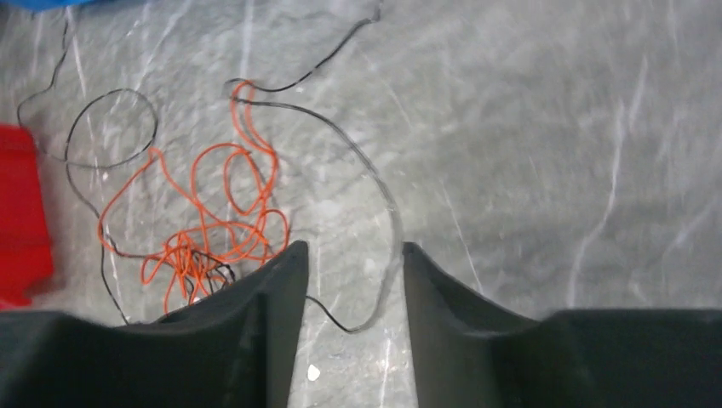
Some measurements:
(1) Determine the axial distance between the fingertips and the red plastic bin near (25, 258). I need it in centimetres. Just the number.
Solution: 8.6
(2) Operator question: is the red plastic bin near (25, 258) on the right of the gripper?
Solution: No.
